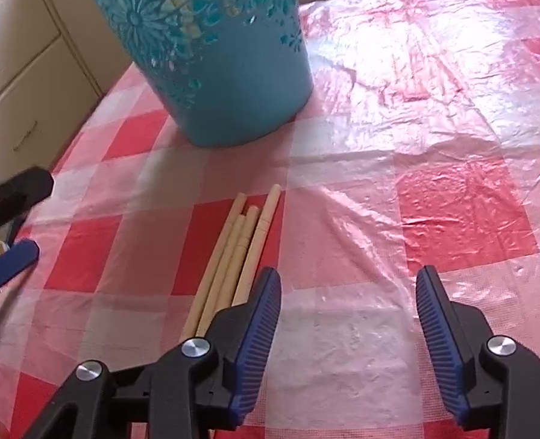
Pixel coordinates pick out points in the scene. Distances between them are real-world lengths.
Euclidean distance pixel (358, 166) to pixel (91, 69): 58.7 inches.
d(pixel (480, 210), pixel (282, 90)): 5.2 inches.
depth reading for pixel (396, 375): 4.5 inches.
closer to viewer pixel (533, 271) vs pixel (91, 69): Pixel (533, 271).
est. distance pixel (396, 375) to pixel (533, 271): 2.6 inches.
